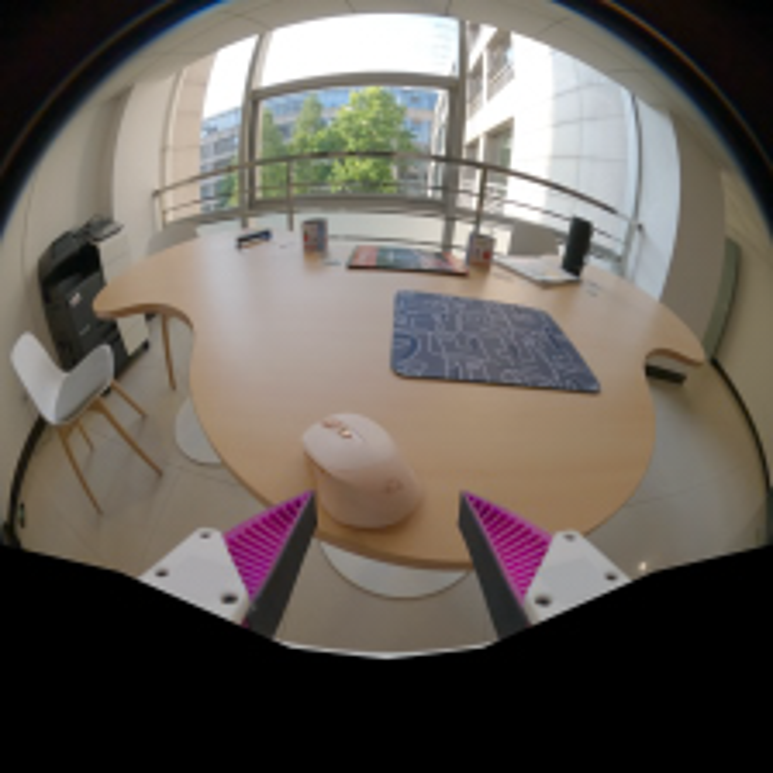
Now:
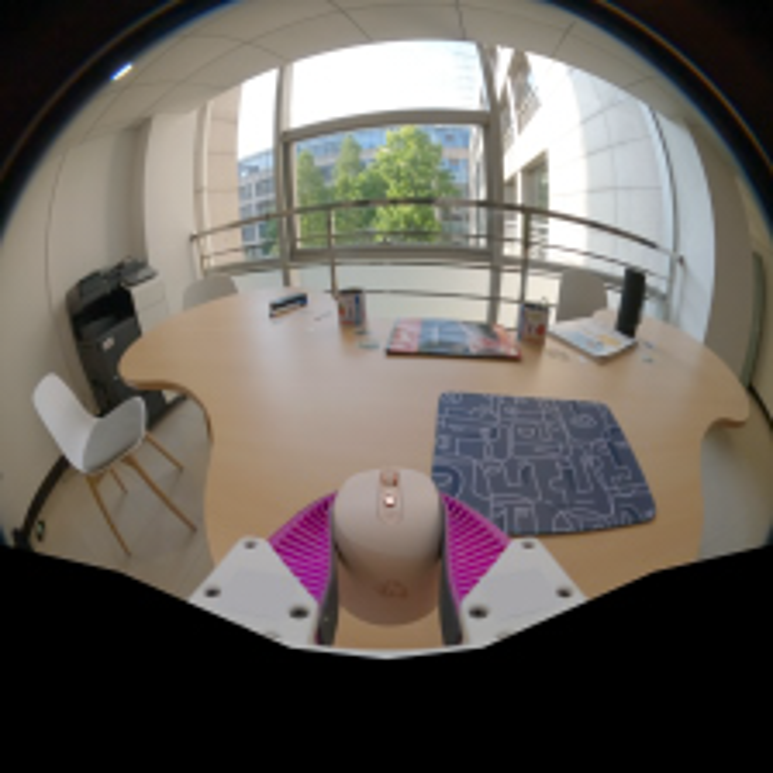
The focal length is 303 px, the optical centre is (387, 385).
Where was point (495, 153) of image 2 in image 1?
[459, 116]
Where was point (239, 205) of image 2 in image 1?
[199, 163]
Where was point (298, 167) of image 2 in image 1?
[262, 123]
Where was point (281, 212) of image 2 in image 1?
[243, 164]
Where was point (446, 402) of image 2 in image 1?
[402, 296]
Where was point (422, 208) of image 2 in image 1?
[380, 165]
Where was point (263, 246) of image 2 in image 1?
[222, 199]
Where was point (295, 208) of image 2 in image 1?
[256, 161]
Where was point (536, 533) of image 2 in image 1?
[488, 381]
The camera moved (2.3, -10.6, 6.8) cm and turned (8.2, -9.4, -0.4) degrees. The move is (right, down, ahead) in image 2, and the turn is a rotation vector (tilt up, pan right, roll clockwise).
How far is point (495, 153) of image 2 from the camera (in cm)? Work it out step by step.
Same point in image 1: (459, 116)
Lens distortion: too large to triangulate
Depth by eye ≈ 141.7 cm
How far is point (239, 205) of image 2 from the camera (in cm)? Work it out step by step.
Same point in image 1: (199, 163)
Lens distortion: too large to triangulate
Depth by eye ≈ 212.9 cm
